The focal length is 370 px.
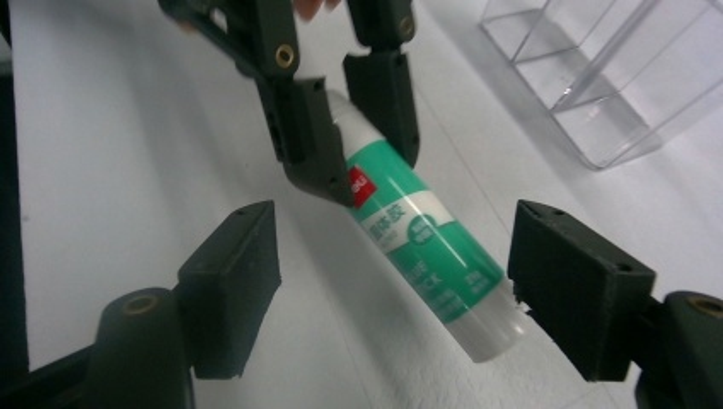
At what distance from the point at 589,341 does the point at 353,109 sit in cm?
9.0

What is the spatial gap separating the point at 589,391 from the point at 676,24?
15.2 centimetres

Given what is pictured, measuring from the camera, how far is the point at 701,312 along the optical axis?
60 mm

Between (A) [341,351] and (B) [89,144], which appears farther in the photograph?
(B) [89,144]

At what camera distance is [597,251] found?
7.1cm

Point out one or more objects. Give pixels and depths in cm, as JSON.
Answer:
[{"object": "stick", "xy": [427, 256], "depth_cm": 10.7}]

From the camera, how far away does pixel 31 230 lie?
0.15 meters

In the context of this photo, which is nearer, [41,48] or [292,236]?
[292,236]

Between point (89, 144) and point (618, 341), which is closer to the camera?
point (618, 341)

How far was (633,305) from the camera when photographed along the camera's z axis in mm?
66

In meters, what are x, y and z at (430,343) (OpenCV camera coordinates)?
(0.029, 0.058, 0.153)

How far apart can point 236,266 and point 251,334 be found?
0.059 feet

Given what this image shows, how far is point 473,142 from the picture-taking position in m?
0.20

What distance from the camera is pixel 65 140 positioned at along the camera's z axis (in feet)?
0.57

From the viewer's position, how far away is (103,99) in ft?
0.61

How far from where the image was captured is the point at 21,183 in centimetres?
16.2

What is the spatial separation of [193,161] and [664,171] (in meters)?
0.25

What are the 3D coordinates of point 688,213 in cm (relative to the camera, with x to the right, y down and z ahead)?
(17.6, 0.5, 19.7)
